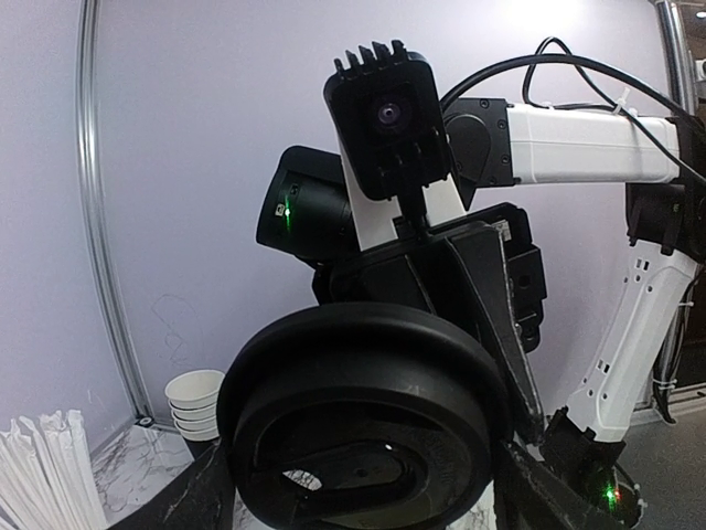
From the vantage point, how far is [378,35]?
0.462 meters

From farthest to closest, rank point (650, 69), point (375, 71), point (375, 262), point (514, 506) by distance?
point (650, 69)
point (375, 262)
point (375, 71)
point (514, 506)

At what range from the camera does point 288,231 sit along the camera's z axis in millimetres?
217

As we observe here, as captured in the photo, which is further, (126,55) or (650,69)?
(126,55)

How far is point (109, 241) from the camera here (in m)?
0.614

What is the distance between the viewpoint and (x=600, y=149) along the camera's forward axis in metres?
0.224

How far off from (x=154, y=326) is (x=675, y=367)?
3.109 ft

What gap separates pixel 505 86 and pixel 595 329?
15.56 inches

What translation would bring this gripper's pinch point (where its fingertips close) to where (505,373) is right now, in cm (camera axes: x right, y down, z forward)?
(4.0, -2.5, 0.3)

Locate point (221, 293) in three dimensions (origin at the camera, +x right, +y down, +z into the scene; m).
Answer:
(-0.232, 0.034, 0.593)

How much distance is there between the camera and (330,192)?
21.7 centimetres

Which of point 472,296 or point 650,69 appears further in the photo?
point 650,69

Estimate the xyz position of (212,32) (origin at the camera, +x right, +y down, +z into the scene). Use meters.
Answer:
(-0.243, -0.395, 0.494)

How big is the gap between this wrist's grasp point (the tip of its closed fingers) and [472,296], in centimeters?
6.2

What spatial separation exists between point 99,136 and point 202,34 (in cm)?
28.5

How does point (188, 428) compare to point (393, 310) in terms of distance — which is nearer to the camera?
point (393, 310)

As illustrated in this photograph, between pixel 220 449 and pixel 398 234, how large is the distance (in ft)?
0.344

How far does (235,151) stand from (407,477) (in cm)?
54.6

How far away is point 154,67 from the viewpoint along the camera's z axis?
20.55 inches

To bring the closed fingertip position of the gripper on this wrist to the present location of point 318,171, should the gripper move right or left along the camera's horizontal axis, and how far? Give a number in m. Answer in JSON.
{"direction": "left", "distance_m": 0.026}

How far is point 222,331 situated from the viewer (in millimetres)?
610

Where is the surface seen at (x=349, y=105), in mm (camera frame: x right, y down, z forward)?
(-4, -54, 113)

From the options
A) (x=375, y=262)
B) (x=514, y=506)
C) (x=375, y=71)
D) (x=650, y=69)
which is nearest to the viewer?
(x=514, y=506)

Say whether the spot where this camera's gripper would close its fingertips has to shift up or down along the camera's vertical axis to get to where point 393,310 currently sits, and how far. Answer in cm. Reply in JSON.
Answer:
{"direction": "up", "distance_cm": 4.4}

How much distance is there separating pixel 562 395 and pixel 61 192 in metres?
0.950

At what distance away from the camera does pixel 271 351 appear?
0.287 ft

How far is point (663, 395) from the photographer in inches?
18.63
